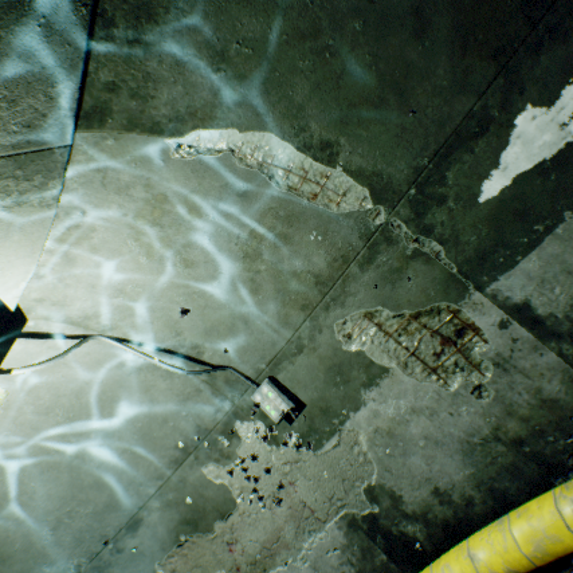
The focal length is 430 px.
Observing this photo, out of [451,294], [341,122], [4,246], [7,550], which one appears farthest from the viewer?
[7,550]

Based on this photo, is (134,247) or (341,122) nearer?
(341,122)

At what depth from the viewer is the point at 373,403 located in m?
4.34

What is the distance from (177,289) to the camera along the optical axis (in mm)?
4114

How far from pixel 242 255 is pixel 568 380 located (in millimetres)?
2846

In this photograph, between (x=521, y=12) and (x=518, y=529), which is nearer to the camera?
(x=521, y=12)

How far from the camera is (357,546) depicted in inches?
185

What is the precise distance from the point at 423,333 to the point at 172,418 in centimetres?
284

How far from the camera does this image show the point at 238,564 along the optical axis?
4.92 metres

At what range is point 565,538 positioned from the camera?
334cm

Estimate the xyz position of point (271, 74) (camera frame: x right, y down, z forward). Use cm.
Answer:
(-10, -142, 274)

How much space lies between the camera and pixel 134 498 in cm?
495

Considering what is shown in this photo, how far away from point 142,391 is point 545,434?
380 centimetres

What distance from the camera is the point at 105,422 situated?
4.70 metres

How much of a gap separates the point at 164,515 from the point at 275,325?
2.45 m

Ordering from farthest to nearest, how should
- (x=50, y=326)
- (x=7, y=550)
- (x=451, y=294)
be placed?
(x=7, y=550) → (x=50, y=326) → (x=451, y=294)

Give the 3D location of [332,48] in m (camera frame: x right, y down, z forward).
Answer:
(0.30, -1.56, 2.64)

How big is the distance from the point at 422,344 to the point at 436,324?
0.86 ft

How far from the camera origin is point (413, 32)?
8.38ft

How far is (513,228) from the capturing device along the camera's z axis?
9.99ft

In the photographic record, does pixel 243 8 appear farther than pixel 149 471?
No

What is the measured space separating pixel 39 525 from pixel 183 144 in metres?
4.09

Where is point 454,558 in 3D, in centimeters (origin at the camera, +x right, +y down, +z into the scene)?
(150, 239, 404)
